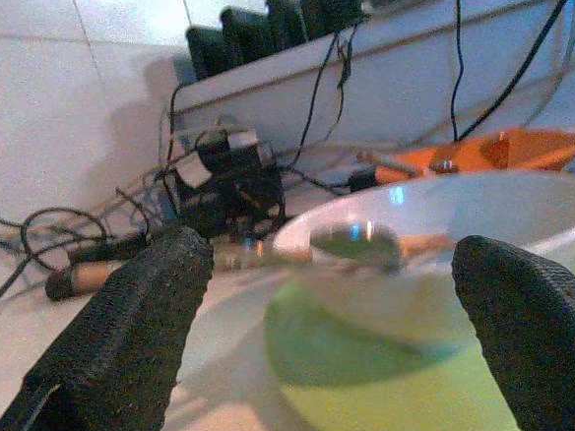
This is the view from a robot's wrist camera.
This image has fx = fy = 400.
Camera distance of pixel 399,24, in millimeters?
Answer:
around 522 mm
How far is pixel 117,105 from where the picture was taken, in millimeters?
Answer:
around 685 mm
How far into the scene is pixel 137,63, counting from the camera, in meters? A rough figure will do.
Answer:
around 0.73 m
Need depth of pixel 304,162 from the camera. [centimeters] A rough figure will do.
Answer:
around 67 cm
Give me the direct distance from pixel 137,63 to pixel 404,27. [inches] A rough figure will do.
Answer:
around 19 in
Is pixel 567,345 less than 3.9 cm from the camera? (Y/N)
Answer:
N
